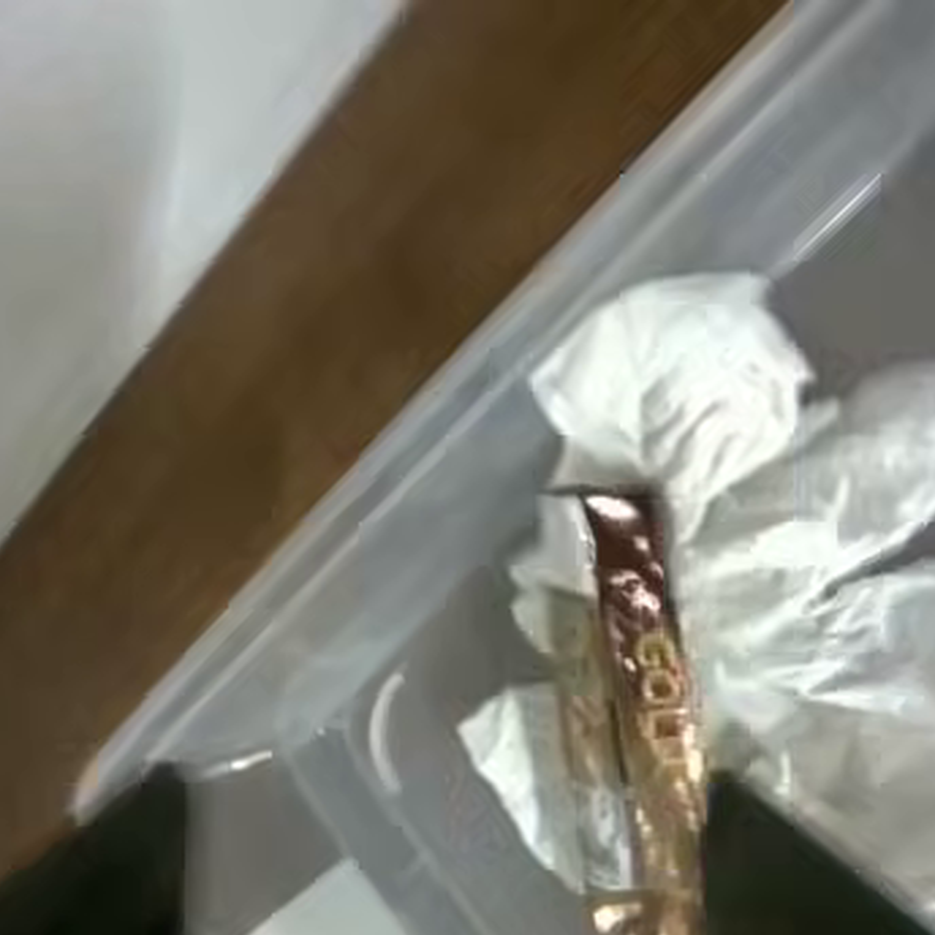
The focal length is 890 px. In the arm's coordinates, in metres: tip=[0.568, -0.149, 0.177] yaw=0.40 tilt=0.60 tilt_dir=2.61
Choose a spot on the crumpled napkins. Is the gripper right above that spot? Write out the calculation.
Crumpled napkins: pixel (881, 678)
Spot straight below the gripper: (631, 657)
Gap right in the image ≈ 0.056 m
Gap up in the image ≈ -0.007 m
Image right, in the arm's axes = (cos(yaw), sin(yaw)) = (cos(0.40), sin(0.40)) = (0.921, 0.389)
Image up, in the arm's axes = (-sin(yaw), cos(yaw)) = (-0.389, 0.921)
Move = gap right * image right + gap up * image up = 0.056 * (0.921, 0.389) + (-0.007) * (-0.389, 0.921) = (0.054, 0.015) m
New position = tip + move = (0.568, -0.149) + (0.054, 0.015) = (0.622, -0.134) m
Length of the move = sqrt(0.054^2 + 0.015^2) = 0.056 m
Lined up (within 0.02 m)? 0.056 >= 0.02, so no
